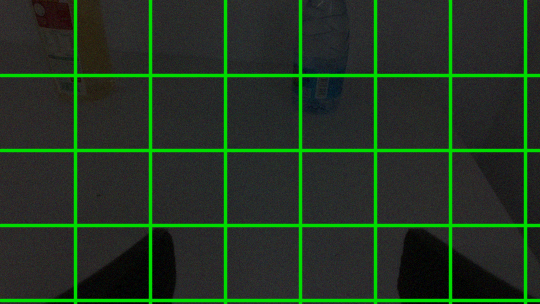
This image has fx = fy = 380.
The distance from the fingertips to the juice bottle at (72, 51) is 41.9 cm.
